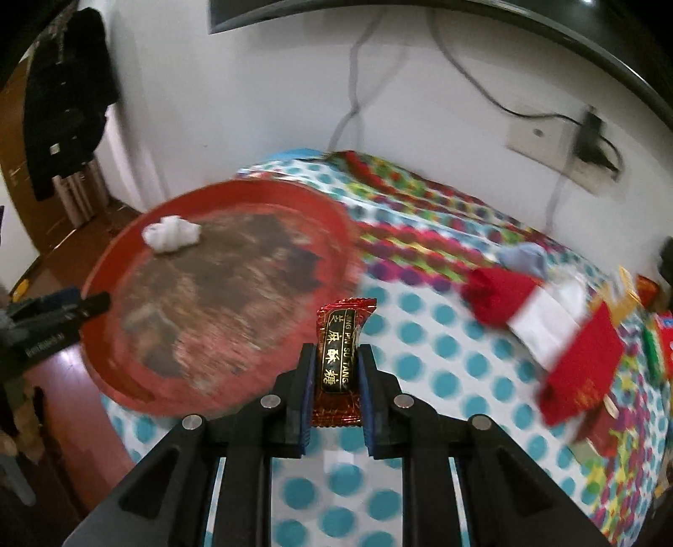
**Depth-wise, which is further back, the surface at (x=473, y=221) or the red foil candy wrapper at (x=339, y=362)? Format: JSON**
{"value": "surface at (x=473, y=221)"}

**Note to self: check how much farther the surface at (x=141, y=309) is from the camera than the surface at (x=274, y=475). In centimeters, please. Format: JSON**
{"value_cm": 8.8}

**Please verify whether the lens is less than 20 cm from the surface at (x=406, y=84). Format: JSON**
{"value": false}

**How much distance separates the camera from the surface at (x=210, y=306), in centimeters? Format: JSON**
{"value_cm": 23.3}

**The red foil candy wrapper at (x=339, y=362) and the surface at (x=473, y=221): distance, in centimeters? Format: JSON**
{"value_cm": 31.8}

